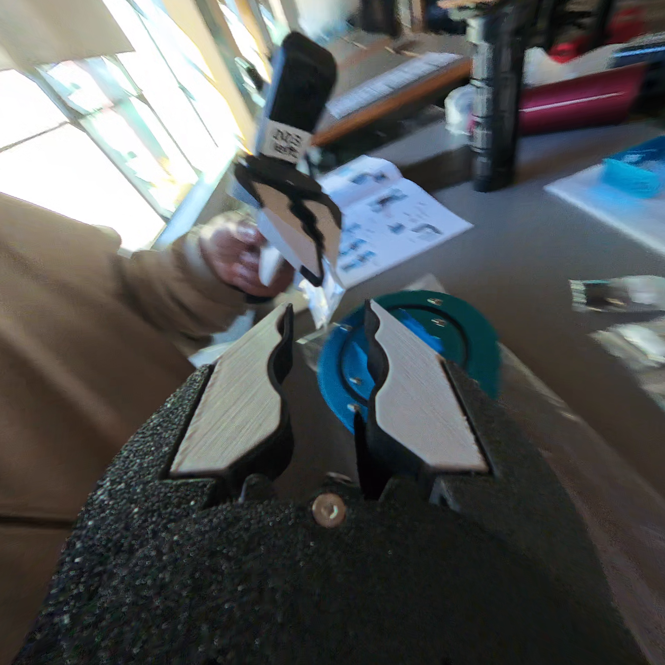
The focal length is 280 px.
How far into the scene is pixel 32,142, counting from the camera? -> ~1748 mm
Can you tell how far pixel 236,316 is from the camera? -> ~378 mm
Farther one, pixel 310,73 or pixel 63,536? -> pixel 63,536
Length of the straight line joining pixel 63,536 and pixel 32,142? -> ~2610 mm
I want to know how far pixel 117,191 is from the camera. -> ~2260 mm
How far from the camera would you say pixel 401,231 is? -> ~415 mm
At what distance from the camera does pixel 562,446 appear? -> ~186 mm
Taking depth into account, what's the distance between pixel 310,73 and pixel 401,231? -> ~249 mm
